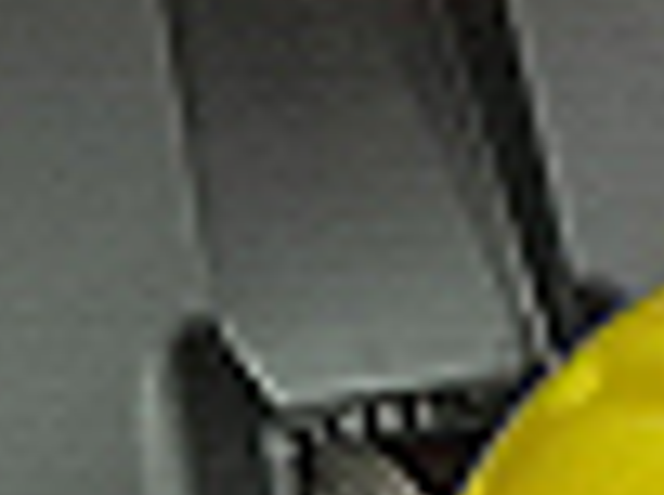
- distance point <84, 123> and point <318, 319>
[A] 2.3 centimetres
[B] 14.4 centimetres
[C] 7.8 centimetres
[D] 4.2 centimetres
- B
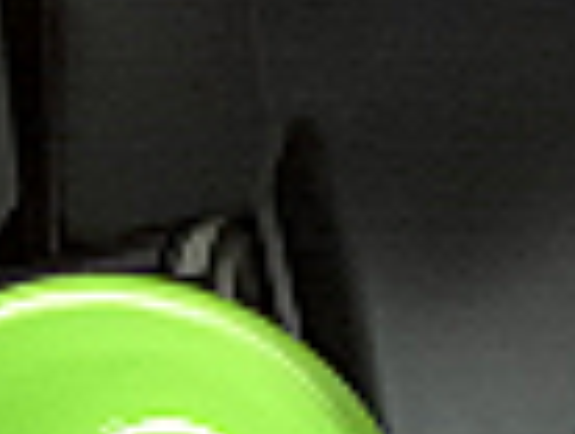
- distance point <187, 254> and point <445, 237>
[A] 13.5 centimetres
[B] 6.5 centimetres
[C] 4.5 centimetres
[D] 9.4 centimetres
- A
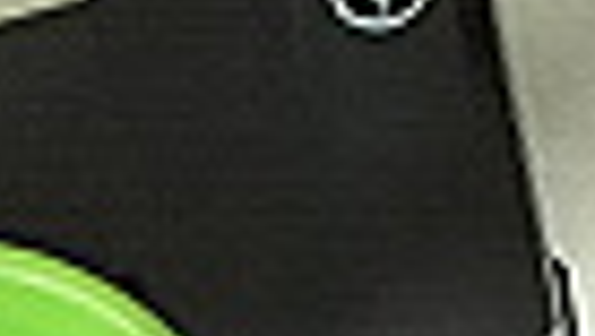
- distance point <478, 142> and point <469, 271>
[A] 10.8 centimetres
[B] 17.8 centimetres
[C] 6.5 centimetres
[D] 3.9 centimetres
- C
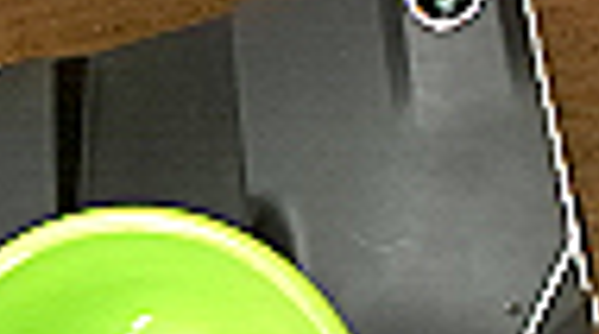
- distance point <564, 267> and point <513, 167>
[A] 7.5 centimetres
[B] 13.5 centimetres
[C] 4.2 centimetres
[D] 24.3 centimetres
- A
